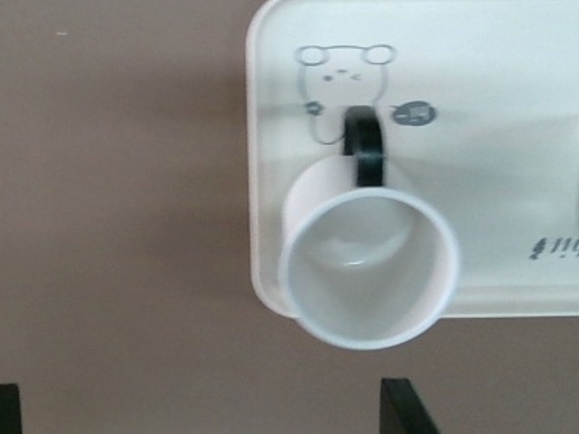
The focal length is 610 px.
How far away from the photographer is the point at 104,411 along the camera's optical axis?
45.9 cm

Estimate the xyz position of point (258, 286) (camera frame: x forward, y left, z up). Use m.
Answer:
(0.421, 0.022, -0.047)

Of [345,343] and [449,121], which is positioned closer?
[345,343]

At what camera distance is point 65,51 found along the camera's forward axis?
358mm

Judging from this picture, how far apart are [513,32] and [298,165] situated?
0.502 feet

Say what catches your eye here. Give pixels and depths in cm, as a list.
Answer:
- tray (491, 30): 36.6 cm
- cup (367, 269): 41.8 cm

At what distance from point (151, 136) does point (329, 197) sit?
12.9cm

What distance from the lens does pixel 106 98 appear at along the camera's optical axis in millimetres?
370

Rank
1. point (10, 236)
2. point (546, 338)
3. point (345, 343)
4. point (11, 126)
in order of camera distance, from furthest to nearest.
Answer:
point (546, 338) > point (10, 236) > point (11, 126) > point (345, 343)

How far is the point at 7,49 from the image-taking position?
0.356 metres

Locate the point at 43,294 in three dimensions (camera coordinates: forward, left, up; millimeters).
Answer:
(420, 173, -55)

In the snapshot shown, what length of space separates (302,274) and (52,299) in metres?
0.182

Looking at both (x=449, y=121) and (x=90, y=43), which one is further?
(x=449, y=121)

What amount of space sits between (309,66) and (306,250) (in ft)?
0.397

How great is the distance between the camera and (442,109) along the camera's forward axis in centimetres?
38.3

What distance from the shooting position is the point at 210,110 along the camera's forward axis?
1.237ft

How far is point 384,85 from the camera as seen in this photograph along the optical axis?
1.233ft

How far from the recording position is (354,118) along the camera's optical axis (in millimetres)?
327
